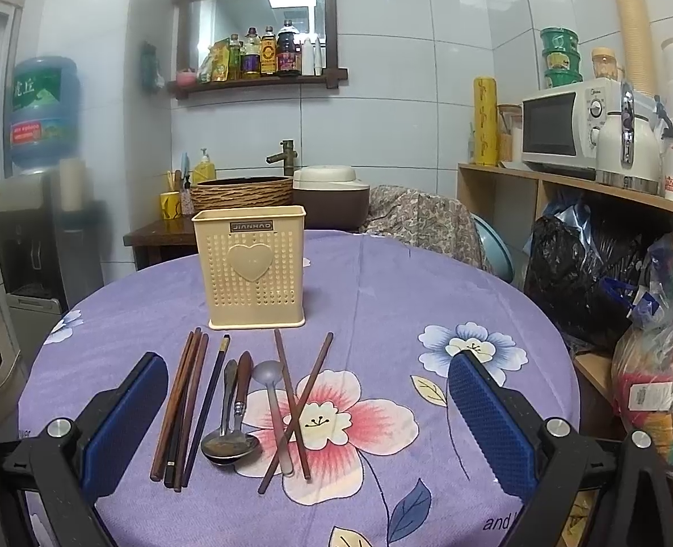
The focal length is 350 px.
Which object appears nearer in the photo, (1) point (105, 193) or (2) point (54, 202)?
(2) point (54, 202)

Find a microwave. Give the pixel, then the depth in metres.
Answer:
(567, 123), 0.770 metres

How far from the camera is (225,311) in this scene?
45.1 centimetres

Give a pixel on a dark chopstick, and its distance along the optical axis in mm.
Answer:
(205, 409), 303 mm

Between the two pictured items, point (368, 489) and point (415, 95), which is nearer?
point (368, 489)

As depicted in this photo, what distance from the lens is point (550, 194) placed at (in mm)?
835

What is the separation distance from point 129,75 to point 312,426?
1264 millimetres

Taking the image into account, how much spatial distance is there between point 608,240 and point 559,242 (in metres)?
0.131

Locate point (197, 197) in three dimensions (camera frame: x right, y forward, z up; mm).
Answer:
(-457, 1067, 248)

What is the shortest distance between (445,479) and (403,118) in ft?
4.659

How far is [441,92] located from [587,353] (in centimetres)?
118.9

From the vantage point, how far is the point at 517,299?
535 mm

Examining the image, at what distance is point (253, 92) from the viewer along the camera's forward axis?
1310 mm

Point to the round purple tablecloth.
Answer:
[420, 297]

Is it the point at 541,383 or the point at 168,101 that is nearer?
the point at 541,383

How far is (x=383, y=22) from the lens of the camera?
1.223 metres

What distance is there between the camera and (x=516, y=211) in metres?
1.283

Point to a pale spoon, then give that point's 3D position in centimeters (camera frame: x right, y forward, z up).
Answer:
(275, 409), at (-5.6, 31.2, -13.1)

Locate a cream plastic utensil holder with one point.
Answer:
[257, 276]

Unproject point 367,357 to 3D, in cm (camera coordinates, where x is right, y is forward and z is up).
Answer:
(3.7, 40.3, -9.9)

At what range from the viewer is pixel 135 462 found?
8.91 inches

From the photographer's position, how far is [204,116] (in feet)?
4.367
